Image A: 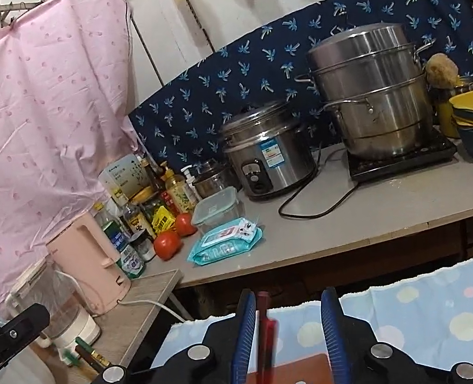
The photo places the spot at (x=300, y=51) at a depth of 88.9cm.
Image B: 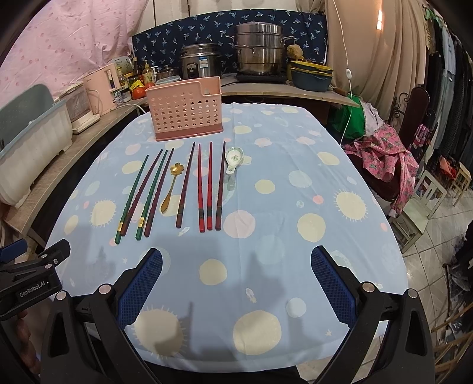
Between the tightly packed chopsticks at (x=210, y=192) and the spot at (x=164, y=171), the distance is 11.7cm.
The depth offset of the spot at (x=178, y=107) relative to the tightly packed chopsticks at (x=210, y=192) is 8.5cm.
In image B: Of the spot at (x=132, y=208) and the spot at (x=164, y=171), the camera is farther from the spot at (x=164, y=171).
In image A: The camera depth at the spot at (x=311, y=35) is 85.1cm.
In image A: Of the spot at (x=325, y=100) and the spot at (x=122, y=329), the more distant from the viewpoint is the spot at (x=325, y=100).
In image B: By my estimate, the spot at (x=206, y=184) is 31.8cm from the camera.
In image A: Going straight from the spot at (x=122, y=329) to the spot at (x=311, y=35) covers 101.2cm.
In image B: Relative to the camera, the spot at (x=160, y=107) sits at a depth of 38.2cm.
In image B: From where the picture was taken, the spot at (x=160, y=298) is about 18.1cm away.
